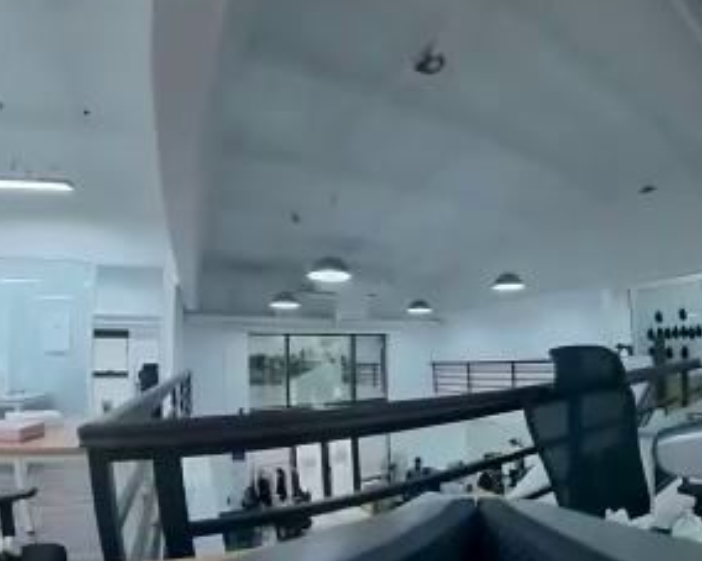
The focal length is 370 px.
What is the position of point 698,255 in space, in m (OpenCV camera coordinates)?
(4.632, -0.474, 3.661)

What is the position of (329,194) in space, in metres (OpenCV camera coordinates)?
(-0.308, -1.192, 5.266)

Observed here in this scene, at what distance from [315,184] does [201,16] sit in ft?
12.97

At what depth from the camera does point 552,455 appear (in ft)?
3.09

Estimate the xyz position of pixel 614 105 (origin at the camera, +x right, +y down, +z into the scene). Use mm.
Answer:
(2451, -1839, 2917)

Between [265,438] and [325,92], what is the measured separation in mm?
3355

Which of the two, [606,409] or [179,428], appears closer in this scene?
[179,428]

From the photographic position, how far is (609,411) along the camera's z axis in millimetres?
1038

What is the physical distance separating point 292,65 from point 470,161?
2.40 metres

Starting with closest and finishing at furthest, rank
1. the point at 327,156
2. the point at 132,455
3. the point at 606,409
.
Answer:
the point at 132,455, the point at 606,409, the point at 327,156

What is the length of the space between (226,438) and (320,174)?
14.403 feet

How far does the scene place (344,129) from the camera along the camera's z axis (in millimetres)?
3984

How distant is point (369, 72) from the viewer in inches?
123.77

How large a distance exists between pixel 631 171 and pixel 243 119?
4.76m

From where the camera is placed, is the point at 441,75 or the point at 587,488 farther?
the point at 441,75

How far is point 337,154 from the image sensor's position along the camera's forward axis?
14.550 feet

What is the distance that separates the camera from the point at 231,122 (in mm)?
3881

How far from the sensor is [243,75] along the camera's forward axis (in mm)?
3227

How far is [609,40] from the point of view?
223.9 cm

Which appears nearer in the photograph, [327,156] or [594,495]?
[594,495]

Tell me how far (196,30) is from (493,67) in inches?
102.58

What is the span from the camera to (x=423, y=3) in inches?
92.90

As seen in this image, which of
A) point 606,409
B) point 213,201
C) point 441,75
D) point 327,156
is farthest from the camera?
point 213,201
